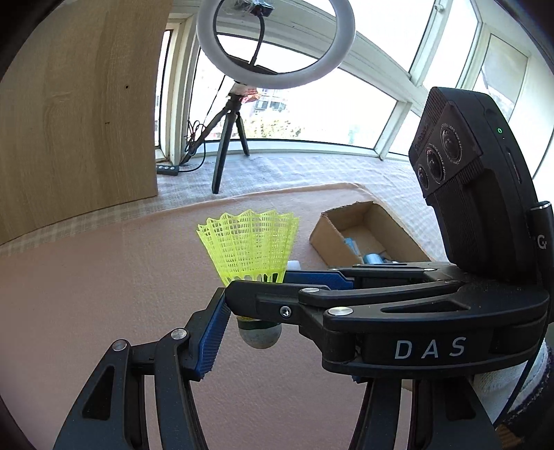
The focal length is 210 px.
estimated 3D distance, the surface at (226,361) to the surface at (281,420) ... 9.2 centimeters
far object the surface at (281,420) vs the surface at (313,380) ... the surface at (313,380)
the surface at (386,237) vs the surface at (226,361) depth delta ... 20.3 centimeters
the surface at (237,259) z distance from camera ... 12.0 centimeters
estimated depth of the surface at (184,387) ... 5.0 centimeters
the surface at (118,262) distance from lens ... 23.8 centimeters
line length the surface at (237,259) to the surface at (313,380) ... 19.2 centimeters
